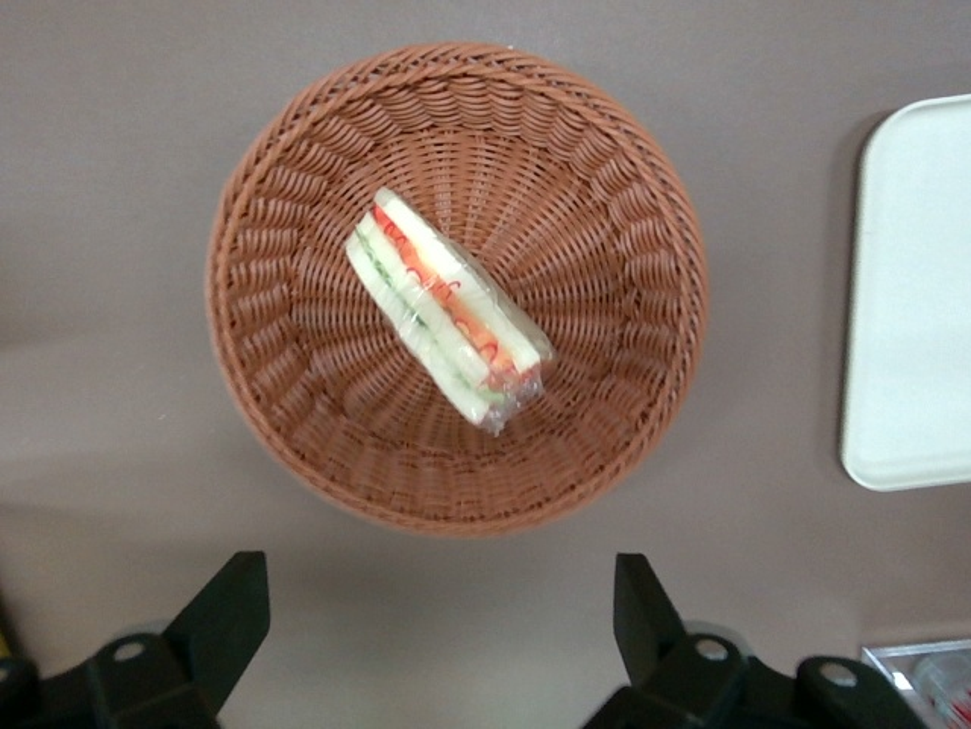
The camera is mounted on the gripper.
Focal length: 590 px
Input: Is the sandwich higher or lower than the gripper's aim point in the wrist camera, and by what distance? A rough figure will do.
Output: According to the wrist camera, the sandwich sits relative to the claw's center line at 5 cm up.
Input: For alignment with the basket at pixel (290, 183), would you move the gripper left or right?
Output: To reach the basket, the hand has to go left.
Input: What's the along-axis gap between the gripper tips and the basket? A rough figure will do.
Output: The forward offset of the basket from the gripper's fingertips along the gripper's pointing direction is 20 cm.
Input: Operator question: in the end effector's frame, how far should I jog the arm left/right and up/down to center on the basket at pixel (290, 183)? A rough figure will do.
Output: The alignment correction needed for the basket at pixel (290, 183) in the gripper's frame is 10 cm left and 13 cm up.
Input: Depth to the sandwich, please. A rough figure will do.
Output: In this image, the depth of the sandwich is roughly 29 cm.
